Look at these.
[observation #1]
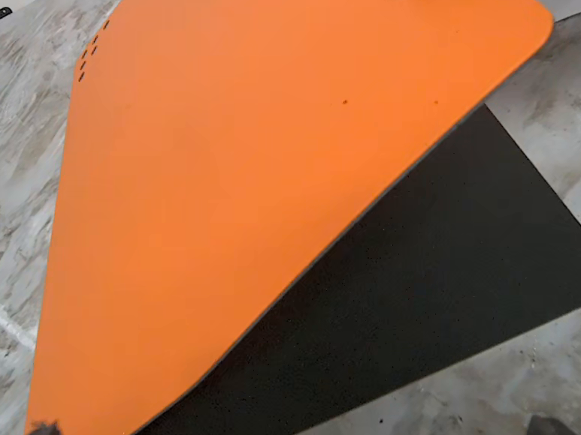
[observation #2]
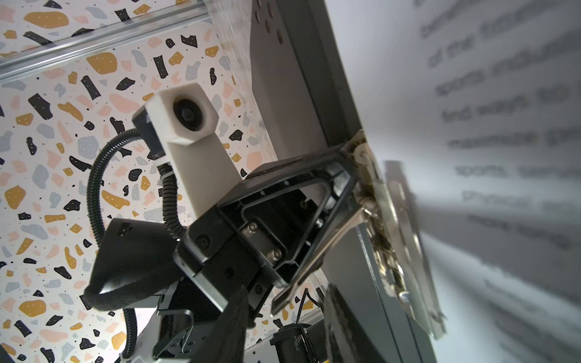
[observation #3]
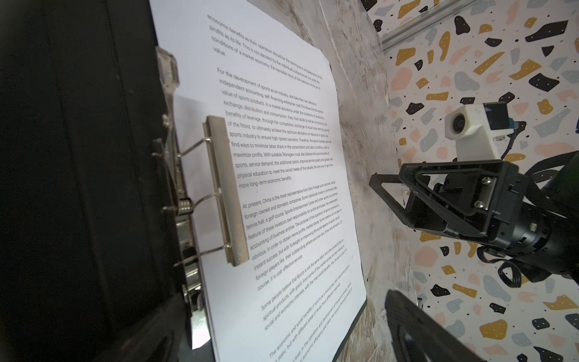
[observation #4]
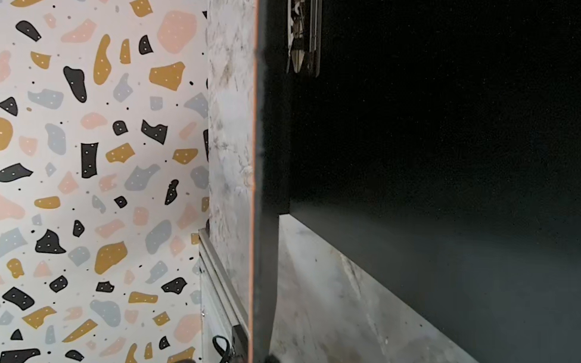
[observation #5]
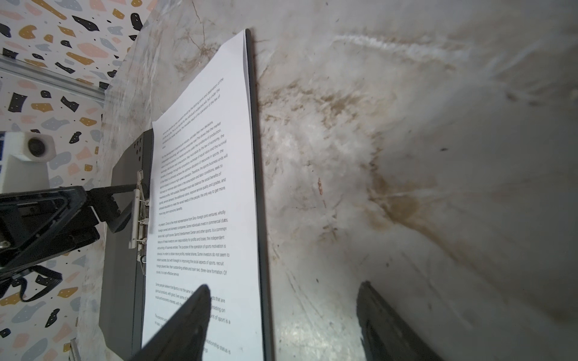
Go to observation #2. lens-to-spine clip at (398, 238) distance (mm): 85
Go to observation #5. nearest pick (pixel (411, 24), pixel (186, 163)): pixel (411, 24)
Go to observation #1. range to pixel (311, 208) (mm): 134
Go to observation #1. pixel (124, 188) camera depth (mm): 240
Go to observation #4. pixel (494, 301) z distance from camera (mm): 172
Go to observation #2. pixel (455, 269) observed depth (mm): 67
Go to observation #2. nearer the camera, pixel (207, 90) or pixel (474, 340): pixel (474, 340)
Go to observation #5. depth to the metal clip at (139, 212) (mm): 280
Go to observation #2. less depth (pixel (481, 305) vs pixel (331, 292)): pixel (481, 305)
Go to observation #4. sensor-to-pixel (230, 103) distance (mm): 462
